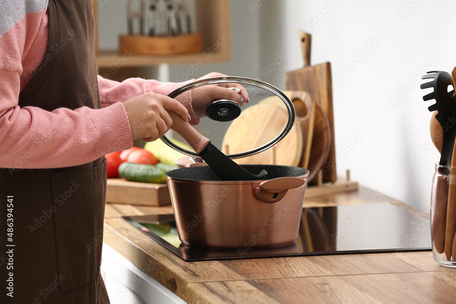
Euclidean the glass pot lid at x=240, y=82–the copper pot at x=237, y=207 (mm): 225
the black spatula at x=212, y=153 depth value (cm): 134.0
